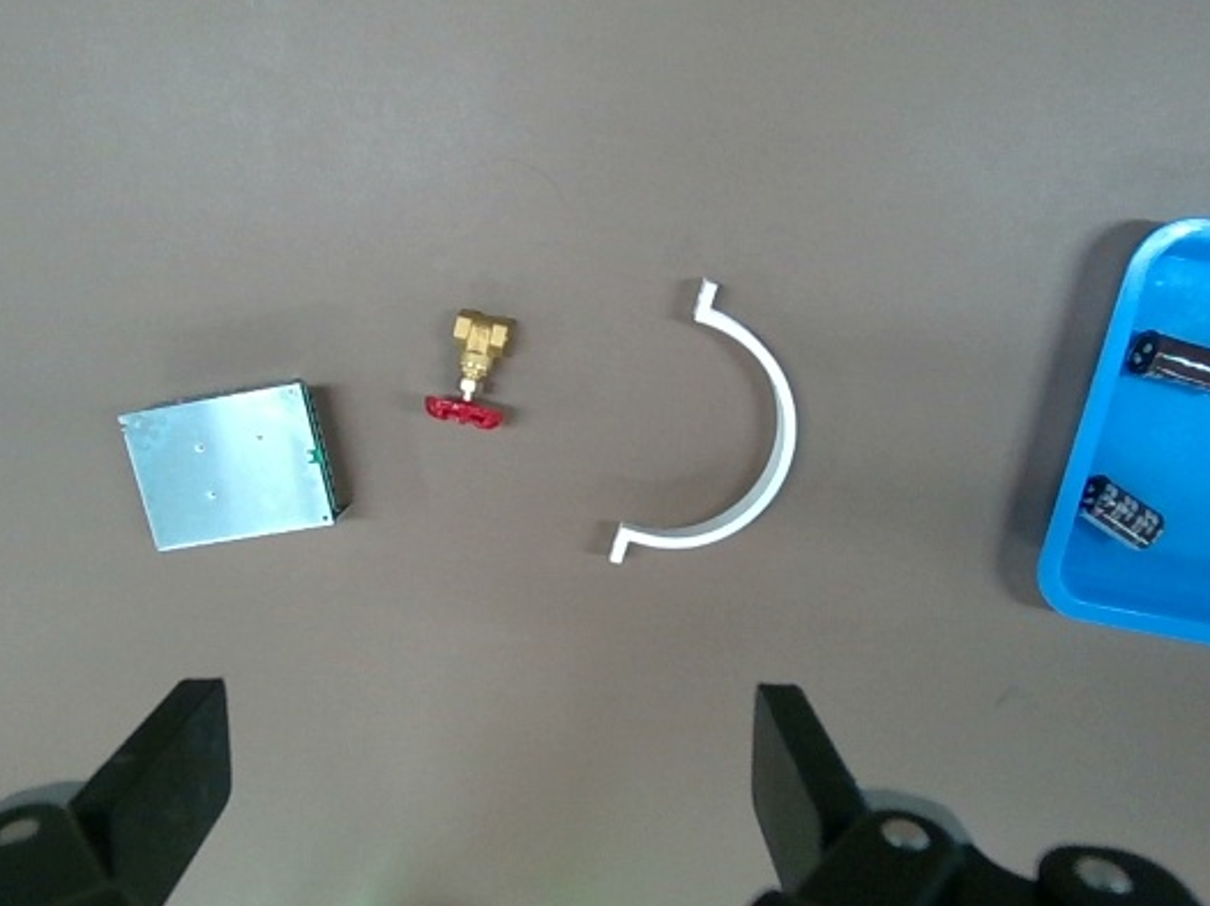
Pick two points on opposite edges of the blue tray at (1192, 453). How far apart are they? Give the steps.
Actual size ≈ 26.0 cm
Opposite edges: (1158, 231), (1158, 632)
Apparent size = 632 - 231 = 401 px
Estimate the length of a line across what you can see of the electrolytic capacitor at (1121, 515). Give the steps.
Actual size ≈ 5.2 cm
Opposite edges: (1084, 490), (1155, 538)
Apparent size = √((1155 - 1084)² + (538 - 490)²) = 86 px
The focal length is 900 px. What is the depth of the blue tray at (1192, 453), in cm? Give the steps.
Distance = focal length · actual size / apparent size = 900 · 26.0 / 401 = 58.4 cm
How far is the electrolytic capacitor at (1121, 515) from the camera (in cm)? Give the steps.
Distance = focal length · actual size / apparent size = 900 · 5.2 / 86 = 54.4 cm
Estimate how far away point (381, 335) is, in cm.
60.9
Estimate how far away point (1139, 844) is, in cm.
64.3
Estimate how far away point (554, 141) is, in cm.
57.6
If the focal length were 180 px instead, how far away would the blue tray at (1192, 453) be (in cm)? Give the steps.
Distance = focal length · actual size / apparent size = 180 · 26.0 / 401 = 11.7 cm
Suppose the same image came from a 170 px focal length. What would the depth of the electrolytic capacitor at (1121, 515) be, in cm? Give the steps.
Distance = focal length · actual size / apparent size = 170 · 5.2 / 86 = 10.3 cm
